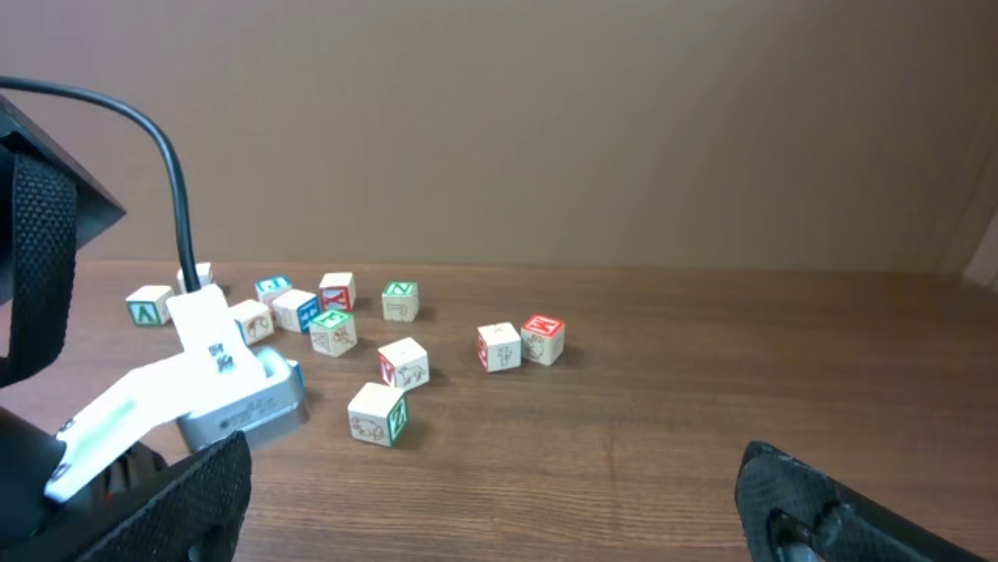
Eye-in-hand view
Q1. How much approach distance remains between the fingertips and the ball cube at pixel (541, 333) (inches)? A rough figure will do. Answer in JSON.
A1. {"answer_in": 12}

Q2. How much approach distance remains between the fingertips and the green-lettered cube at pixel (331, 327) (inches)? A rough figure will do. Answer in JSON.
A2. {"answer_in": 12}

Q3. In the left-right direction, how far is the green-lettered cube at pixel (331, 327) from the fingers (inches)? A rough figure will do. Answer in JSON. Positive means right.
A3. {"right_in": -6}

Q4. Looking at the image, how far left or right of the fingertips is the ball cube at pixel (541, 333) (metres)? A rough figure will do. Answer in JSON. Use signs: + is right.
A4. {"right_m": 0.04}

